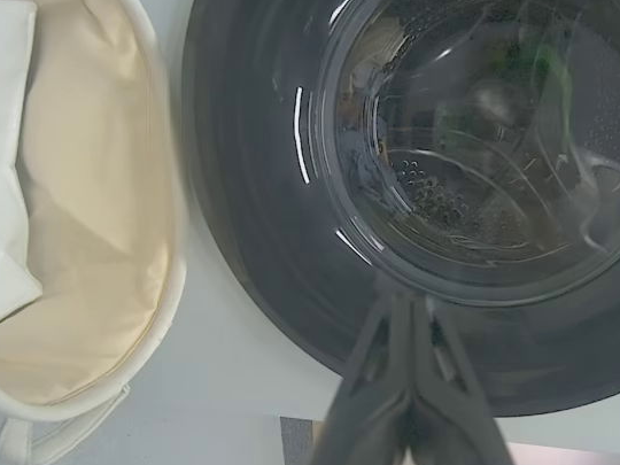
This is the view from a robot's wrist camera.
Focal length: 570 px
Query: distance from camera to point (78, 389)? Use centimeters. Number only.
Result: 40.5
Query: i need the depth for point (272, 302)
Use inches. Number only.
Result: 19.6
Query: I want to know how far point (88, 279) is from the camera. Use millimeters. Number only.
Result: 516
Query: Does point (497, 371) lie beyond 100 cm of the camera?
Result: No.
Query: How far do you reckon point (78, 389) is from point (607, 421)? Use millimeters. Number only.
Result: 445
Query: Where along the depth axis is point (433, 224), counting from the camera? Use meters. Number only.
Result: 0.494
